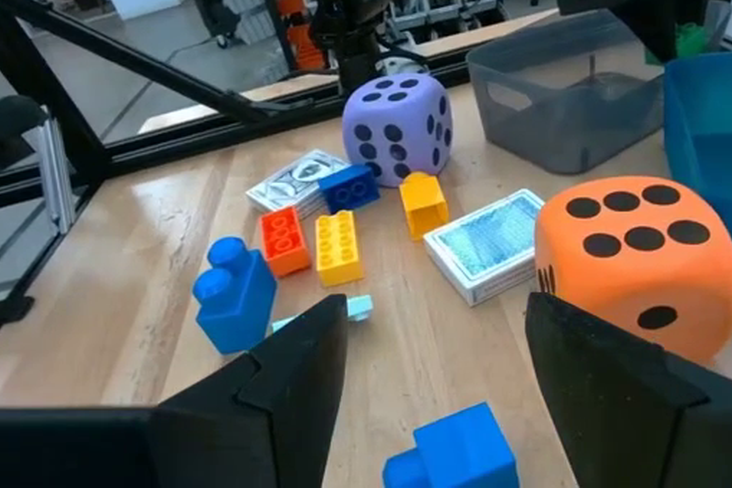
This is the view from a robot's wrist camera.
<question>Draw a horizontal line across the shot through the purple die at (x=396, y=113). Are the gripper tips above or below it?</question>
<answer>below</answer>
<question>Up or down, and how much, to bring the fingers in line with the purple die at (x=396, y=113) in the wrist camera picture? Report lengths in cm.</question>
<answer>1.2 up</answer>
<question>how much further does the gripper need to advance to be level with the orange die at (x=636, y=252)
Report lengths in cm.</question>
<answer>9.8</answer>
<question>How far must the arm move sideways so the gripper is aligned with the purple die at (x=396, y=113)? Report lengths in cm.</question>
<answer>0.7 left</answer>
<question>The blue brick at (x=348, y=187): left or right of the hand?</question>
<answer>left</answer>
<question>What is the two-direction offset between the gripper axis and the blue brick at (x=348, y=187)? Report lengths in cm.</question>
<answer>4.9 left; 5.4 down</answer>
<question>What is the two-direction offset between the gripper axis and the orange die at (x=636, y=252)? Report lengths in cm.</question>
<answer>10.0 right; 2.7 down</answer>
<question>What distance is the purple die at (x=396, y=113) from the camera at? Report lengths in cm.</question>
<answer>38.4</answer>
